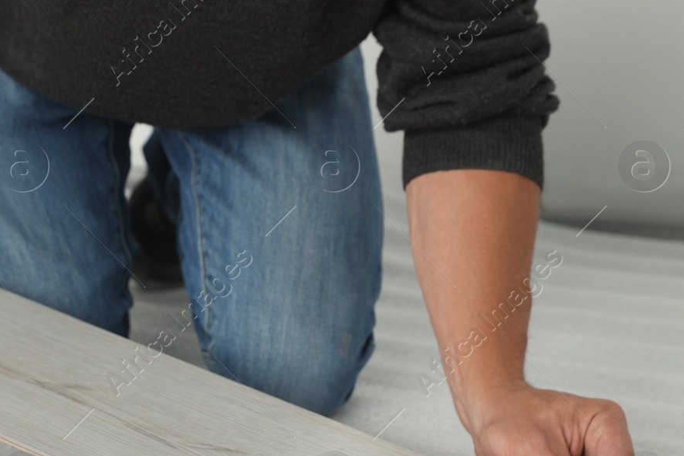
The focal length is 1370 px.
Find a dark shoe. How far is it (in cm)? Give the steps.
Location: (154, 238)
Opposite edges: (141, 181), (164, 287)
Apparent size = √((164 - 141)² + (287 - 181)²) = 108 px
Physical size ≈ 10.8 cm
Distance = focal length · physical size / apparent size = 1370 · 10.8 / 108 = 137.0 cm
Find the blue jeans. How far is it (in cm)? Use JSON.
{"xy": [215, 193], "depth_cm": 115.0}
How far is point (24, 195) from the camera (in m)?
1.145
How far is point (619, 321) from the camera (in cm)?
124.3
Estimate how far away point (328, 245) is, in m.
1.123
